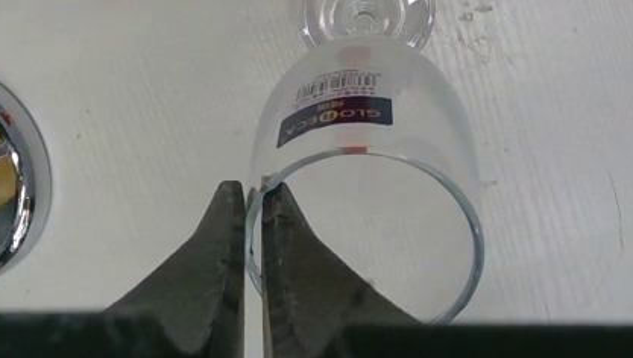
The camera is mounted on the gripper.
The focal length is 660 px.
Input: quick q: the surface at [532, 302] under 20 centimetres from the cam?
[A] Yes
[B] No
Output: B
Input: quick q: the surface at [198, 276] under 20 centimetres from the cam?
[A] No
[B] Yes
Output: B
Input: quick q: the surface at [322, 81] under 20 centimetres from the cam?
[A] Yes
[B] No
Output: A
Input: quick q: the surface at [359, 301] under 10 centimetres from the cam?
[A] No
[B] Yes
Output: B
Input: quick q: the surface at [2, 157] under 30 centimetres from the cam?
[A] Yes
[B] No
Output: B
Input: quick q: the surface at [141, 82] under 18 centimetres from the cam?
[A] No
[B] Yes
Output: A
